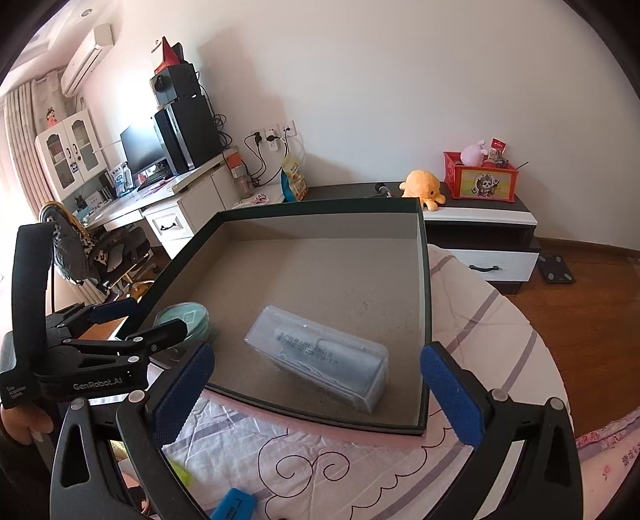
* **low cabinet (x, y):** (480, 224)
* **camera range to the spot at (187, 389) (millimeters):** 78
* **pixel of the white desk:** (168, 208)
